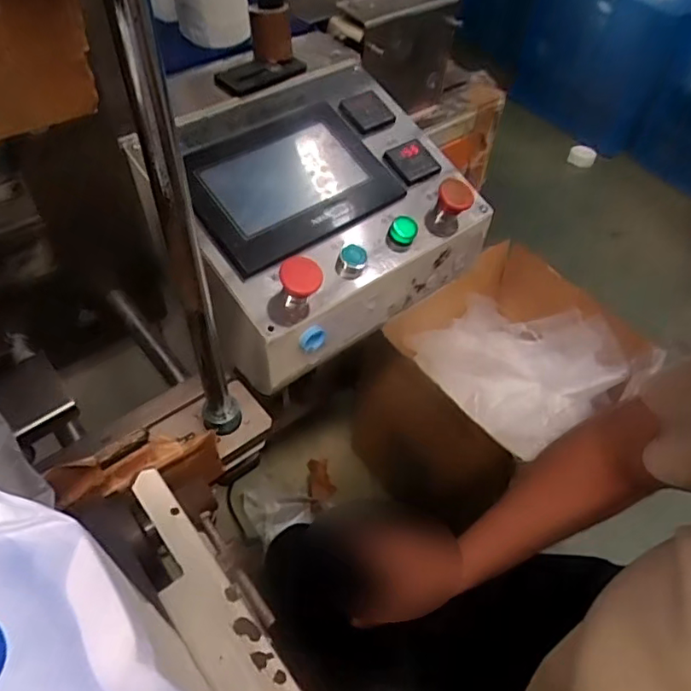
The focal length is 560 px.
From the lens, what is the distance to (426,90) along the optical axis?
2.828ft

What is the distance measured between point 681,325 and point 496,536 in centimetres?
164.8

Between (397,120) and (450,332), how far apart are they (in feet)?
1.852

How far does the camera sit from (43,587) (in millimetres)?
192

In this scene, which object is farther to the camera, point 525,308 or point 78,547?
point 525,308

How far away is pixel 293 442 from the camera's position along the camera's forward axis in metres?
1.301

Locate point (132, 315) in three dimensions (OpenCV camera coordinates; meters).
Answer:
(-0.242, -0.034, 0.639)

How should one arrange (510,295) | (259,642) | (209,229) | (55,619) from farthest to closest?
(510,295) → (209,229) → (259,642) → (55,619)

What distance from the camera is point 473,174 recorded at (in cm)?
101.8

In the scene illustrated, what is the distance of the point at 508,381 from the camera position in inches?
37.55

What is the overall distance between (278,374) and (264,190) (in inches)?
7.53

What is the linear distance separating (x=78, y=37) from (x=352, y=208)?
0.388 metres

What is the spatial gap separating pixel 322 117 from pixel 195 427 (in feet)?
1.238

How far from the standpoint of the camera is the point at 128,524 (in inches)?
13.82

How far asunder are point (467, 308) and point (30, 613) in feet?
3.371

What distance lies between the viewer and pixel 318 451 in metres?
1.314

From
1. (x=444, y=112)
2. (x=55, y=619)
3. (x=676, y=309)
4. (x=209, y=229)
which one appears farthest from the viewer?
(x=676, y=309)

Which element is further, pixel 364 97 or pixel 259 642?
pixel 364 97

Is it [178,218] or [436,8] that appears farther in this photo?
[436,8]

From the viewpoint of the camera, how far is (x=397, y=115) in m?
0.652

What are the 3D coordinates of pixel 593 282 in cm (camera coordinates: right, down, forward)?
(78.7, -19.9, 178.8)

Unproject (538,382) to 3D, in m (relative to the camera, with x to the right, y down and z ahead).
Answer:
(0.330, 0.063, 0.962)

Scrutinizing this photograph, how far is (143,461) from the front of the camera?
425mm
